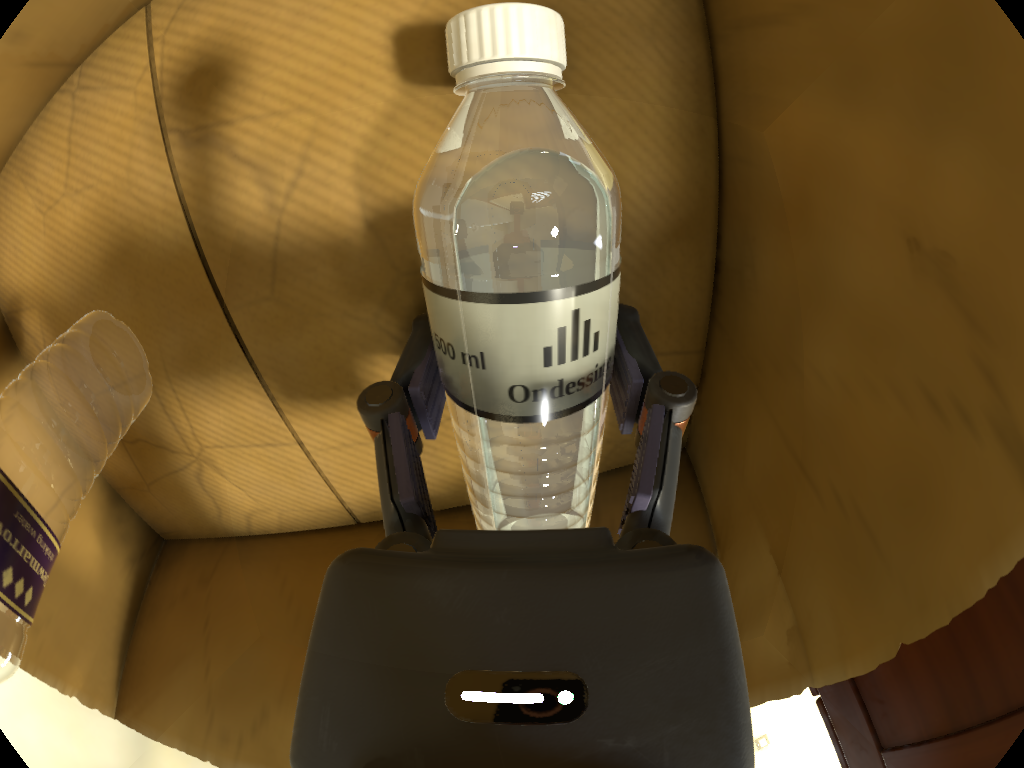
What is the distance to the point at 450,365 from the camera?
0.10 meters

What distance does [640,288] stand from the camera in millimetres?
154

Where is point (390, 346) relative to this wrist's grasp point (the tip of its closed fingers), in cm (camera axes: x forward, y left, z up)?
(1.5, 5.6, 0.3)

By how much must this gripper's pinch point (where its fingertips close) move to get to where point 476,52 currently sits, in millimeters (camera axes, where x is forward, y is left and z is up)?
(-73, 14, 66)

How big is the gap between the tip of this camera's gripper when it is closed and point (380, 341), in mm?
62

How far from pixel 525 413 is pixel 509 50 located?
0.309 ft

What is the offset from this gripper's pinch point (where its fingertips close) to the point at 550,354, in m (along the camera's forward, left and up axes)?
(-0.044, -0.004, -0.005)

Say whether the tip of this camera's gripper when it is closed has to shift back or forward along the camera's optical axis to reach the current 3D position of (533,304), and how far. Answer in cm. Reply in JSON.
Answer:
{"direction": "back", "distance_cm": 5.2}

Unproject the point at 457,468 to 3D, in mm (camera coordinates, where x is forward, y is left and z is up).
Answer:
(199, 30, -46)

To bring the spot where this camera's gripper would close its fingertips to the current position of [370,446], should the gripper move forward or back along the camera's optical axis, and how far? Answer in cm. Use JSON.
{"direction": "forward", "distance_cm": 4.5}

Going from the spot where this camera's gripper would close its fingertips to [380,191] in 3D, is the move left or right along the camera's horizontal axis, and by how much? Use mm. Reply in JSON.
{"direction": "left", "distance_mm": 52}

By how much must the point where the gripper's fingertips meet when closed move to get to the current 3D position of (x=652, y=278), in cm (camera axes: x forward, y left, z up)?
(1.7, -5.7, 3.4)

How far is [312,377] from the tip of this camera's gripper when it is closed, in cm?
9.7

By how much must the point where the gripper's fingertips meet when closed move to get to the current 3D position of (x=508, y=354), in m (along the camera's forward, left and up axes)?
(-0.044, 0.006, -0.005)

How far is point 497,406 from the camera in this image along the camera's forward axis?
102 millimetres

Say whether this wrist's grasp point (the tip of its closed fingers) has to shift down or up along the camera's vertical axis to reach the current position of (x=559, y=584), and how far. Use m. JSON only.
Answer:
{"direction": "down", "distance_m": 0.042}

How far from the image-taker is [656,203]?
132mm

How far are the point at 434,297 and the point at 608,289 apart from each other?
4.5cm

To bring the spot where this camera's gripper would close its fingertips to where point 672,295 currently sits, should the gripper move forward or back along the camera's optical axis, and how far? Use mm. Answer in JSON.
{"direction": "forward", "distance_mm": 23}
